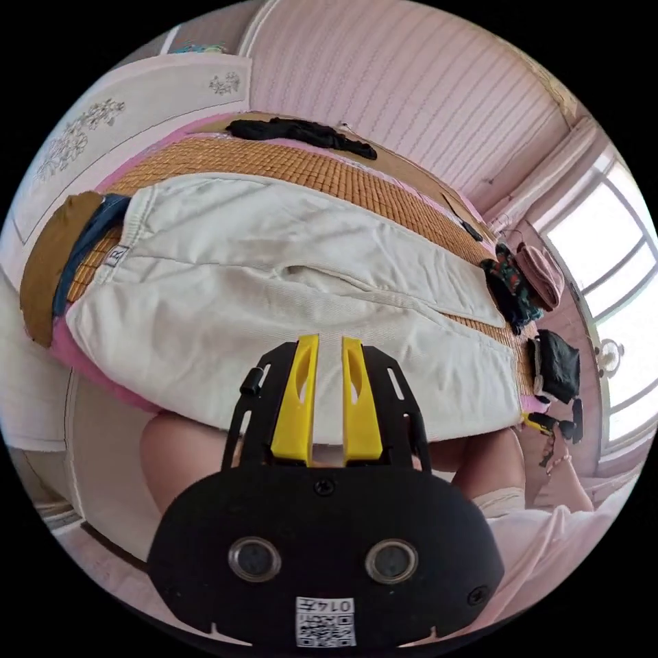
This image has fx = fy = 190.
- distance from camera to the surface at (343,301): 263 mm
- the surface at (264,338) distance from lens: 205 mm
- additional distance the surface at (299,283) beyond the surface at (281,446): 185 mm
- depth to the surface at (314,306): 244 mm
